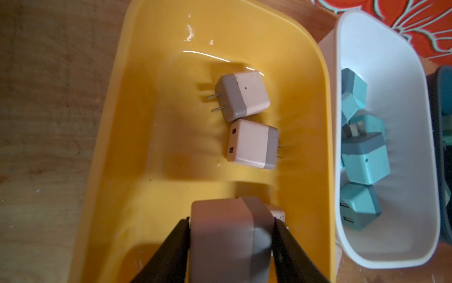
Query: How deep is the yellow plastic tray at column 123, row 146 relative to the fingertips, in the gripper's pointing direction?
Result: The yellow plastic tray at column 123, row 146: 2.5 centimetres.
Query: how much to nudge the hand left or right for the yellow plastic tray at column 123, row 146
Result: 6.7 centimetres left to line up with the yellow plastic tray at column 123, row 146.
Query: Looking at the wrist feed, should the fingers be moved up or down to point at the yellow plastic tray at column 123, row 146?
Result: Direction: up.
